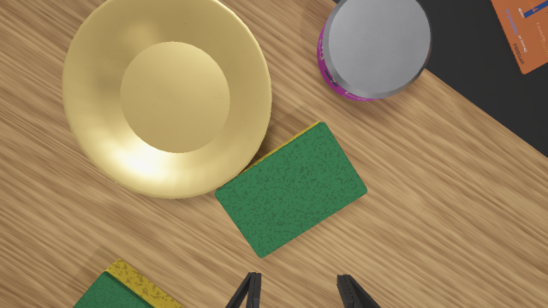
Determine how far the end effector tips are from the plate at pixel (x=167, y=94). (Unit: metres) Something like 0.194 m.
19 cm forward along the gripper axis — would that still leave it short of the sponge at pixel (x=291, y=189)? no
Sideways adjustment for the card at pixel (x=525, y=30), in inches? About 8.2 in to the right.
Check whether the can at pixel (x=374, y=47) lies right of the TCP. yes
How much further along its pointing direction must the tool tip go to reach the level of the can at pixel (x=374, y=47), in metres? 0.106 m forward.
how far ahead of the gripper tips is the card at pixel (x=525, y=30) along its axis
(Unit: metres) That'd be 0.143 m.
